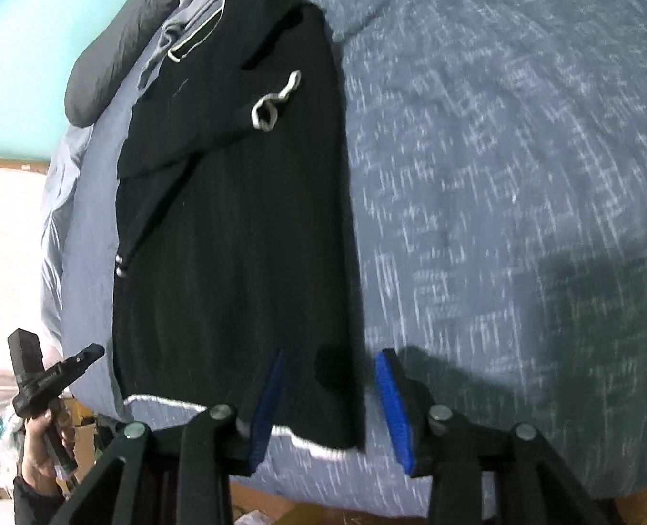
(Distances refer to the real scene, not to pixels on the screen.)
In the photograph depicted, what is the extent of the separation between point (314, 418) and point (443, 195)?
13.9cm

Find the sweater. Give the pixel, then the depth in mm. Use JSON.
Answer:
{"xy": [236, 241], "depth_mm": 216}

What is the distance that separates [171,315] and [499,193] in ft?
0.95

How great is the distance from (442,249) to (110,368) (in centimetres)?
53.9

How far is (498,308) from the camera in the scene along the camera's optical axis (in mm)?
109

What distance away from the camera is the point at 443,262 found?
130mm

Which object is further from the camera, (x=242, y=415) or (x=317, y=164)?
(x=317, y=164)

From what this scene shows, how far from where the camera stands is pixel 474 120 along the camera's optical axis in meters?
0.13

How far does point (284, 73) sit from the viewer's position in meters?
0.22

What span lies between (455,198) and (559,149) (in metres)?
0.06

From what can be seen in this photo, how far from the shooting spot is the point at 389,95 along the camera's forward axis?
0.17 m

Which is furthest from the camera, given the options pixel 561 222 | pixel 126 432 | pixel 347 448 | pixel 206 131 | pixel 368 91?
pixel 206 131

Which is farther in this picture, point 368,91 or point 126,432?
point 368,91

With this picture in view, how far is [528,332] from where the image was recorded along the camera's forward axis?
0.10 m

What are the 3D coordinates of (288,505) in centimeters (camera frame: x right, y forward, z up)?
(-11.3, 66.4, -73.8)

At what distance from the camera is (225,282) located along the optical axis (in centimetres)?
21.7

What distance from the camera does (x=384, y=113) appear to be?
166 mm

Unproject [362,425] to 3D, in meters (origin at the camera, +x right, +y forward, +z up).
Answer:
(0.021, 0.139, -0.087)
